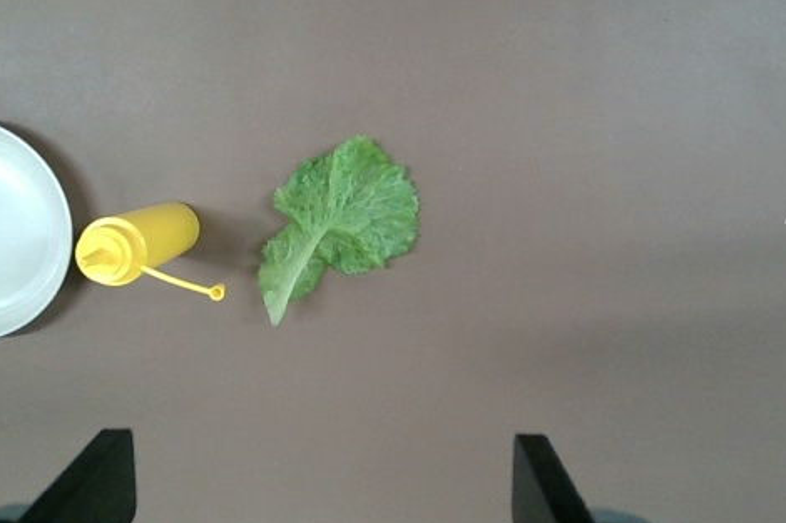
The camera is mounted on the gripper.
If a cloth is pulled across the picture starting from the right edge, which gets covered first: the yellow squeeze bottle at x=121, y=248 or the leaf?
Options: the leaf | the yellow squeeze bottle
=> the leaf
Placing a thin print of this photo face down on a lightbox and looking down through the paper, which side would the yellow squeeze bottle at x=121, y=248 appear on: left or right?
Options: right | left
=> right
